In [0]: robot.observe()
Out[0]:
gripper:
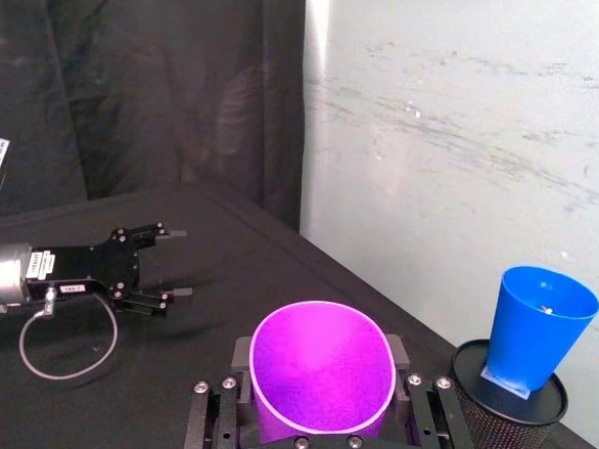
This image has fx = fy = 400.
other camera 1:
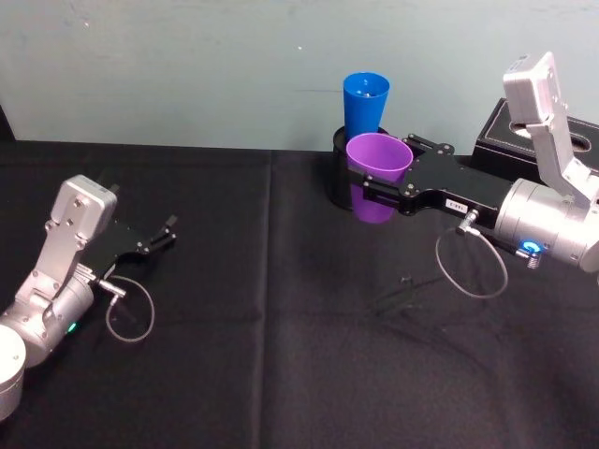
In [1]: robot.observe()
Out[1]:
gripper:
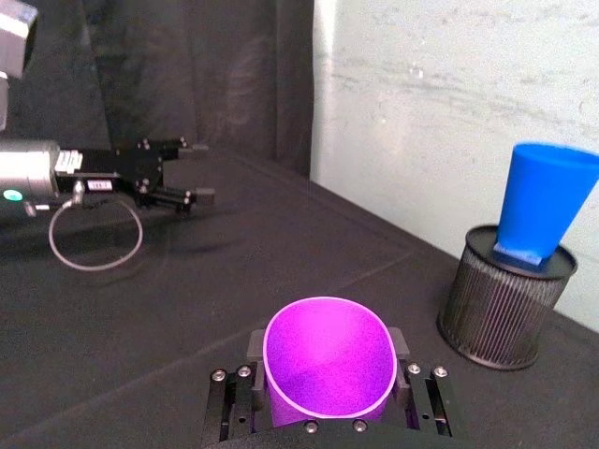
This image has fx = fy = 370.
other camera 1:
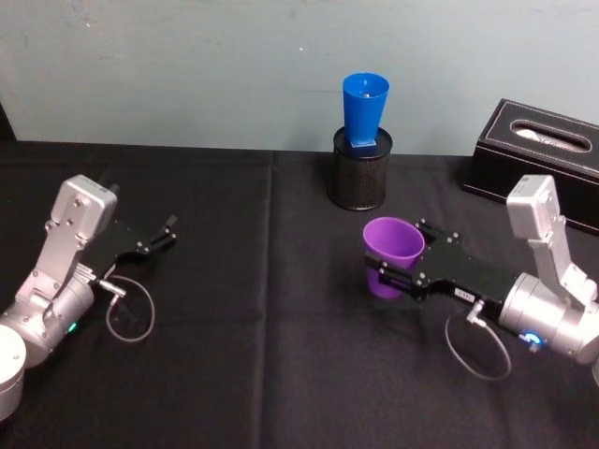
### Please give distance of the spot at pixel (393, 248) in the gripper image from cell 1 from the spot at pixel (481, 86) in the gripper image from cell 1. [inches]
15.4in

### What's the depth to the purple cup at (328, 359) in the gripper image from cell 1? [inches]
6.7in

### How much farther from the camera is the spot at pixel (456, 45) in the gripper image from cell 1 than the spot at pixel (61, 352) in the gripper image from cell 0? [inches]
9.5in

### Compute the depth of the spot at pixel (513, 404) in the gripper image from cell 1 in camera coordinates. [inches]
11.2in

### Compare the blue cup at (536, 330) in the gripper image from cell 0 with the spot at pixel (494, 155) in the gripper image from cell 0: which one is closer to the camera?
The blue cup at (536, 330) in the gripper image from cell 0

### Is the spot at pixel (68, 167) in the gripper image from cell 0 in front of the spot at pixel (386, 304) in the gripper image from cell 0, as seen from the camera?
No

